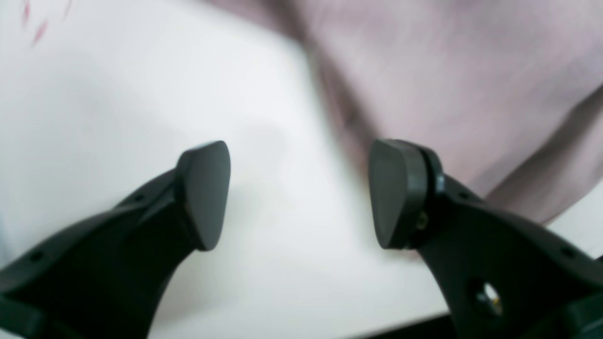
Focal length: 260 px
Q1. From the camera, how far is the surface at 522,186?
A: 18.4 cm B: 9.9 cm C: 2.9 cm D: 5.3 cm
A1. A

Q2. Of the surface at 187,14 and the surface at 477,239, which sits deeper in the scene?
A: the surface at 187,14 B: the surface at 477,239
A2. A

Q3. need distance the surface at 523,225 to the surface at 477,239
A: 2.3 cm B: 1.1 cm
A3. B

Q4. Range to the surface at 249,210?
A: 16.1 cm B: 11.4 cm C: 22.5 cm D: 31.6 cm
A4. C

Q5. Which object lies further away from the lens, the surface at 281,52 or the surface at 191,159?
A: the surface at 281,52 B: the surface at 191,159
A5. A

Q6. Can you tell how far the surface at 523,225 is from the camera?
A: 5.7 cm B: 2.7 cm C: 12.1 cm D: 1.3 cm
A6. A

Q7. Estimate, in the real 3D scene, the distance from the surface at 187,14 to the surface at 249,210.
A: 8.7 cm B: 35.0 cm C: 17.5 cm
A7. C

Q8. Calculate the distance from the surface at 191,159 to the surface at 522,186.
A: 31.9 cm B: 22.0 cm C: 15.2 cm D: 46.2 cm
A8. B

